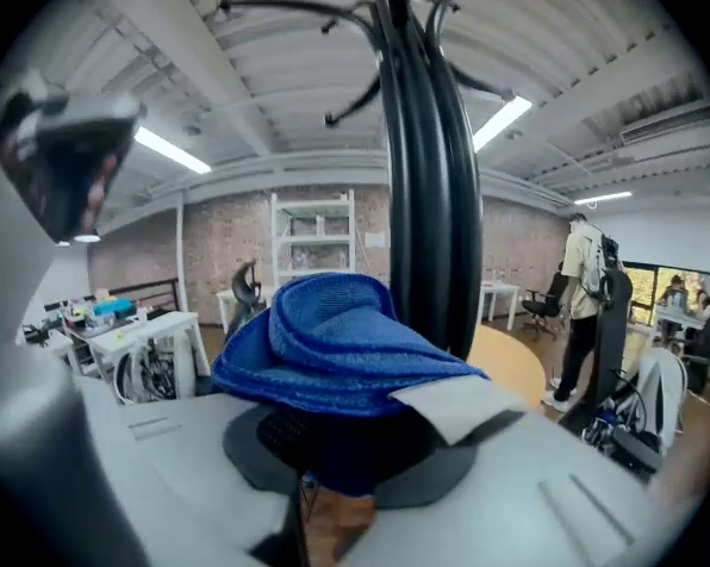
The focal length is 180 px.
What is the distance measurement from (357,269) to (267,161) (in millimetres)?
1919

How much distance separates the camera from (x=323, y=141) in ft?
7.034

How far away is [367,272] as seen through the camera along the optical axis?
2564 millimetres

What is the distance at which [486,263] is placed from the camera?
260.0 cm

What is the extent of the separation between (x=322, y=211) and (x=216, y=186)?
194.8 cm

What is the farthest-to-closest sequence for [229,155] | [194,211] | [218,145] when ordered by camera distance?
[194,211]
[229,155]
[218,145]

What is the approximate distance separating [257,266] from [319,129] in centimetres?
209.2

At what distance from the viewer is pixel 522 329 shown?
216.6 centimetres

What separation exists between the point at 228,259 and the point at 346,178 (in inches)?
85.66

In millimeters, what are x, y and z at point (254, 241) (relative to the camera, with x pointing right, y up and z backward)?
(-1508, 636, -2471)

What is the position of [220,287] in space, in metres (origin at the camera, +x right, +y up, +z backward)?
(-2.163, -0.064, -2.528)

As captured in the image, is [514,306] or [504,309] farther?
[504,309]

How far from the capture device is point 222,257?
247.6 cm

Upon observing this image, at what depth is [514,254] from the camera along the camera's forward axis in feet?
8.526

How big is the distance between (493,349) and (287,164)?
285.8 cm

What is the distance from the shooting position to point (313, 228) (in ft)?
8.074

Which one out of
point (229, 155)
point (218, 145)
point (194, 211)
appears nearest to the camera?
point (218, 145)

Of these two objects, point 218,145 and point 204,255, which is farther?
point 204,255

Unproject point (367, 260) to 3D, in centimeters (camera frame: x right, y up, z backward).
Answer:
(17.8, 33.3, -254.7)

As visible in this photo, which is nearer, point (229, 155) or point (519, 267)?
point (229, 155)

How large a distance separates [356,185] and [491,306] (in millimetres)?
2877

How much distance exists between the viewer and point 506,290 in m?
2.123

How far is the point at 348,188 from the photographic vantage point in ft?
7.973
